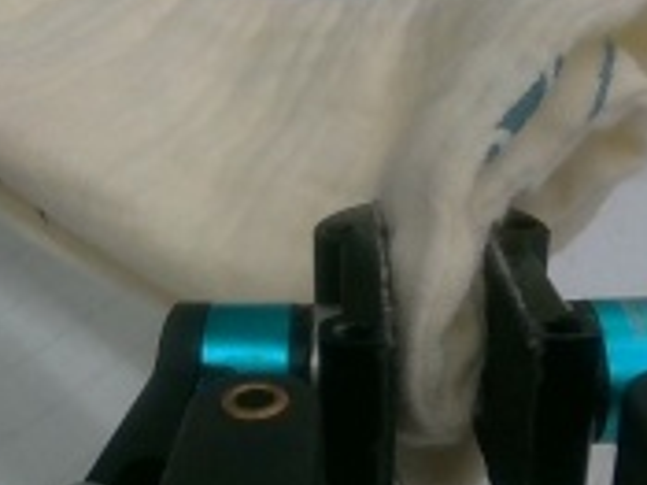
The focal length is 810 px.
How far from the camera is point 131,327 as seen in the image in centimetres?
22.3

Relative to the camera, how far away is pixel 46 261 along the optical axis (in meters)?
0.24

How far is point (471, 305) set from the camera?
0.09 m

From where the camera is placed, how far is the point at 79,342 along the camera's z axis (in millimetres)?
220

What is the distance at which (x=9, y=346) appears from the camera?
0.22 metres
